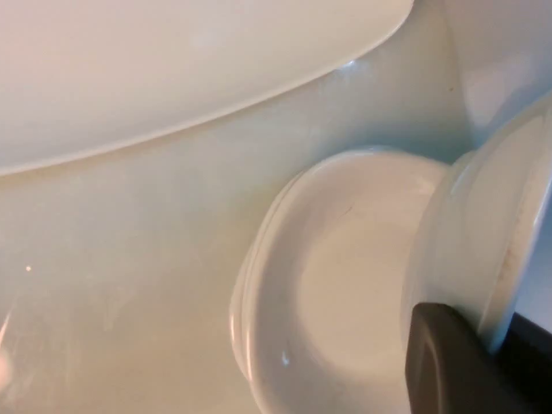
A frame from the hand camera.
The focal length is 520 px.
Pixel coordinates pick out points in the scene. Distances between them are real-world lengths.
Query: What distance is there between the spot at pixel (332, 253) and the spot at pixel (41, 204)?
Result: Around 5.0 inches.
Query: Which is more close to camera, the spot at pixel (365, 90) or the spot at pixel (69, 72)?
Result: The spot at pixel (69, 72).
Query: Out of the spot at pixel (416, 120) and the spot at pixel (41, 204), which one is the farther away?
Result: The spot at pixel (416, 120).
